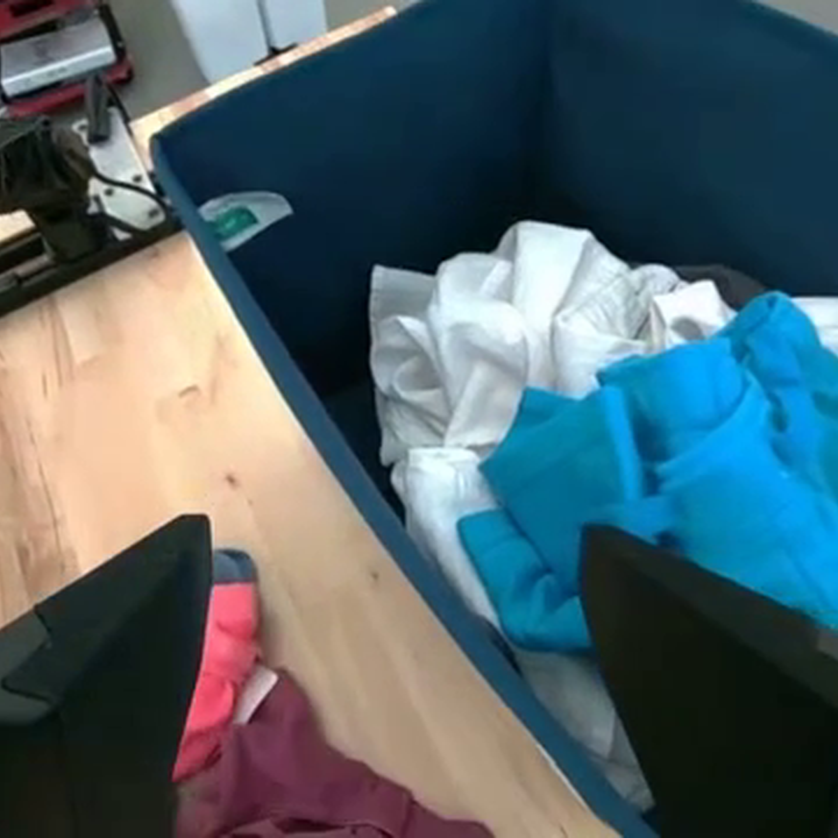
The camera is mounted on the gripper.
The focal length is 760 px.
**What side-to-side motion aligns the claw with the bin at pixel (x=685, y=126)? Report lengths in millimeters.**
Right: 183 mm

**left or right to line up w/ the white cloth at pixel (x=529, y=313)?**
Right

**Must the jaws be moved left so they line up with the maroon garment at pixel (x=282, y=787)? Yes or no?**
Yes

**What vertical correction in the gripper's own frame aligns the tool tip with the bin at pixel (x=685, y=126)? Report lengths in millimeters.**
Up: 65 mm

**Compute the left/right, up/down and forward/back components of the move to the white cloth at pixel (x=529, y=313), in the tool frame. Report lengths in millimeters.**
Right: 99 mm, down: 33 mm, forward: 317 mm

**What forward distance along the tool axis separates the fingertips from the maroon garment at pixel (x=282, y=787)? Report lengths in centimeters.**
22.9 cm

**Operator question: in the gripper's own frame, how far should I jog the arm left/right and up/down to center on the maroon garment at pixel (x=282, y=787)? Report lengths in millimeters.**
Left: 38 mm, down: 285 mm

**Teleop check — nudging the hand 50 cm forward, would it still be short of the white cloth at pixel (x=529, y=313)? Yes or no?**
No

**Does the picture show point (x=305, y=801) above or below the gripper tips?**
Below

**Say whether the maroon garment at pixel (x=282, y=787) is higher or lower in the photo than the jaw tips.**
Lower

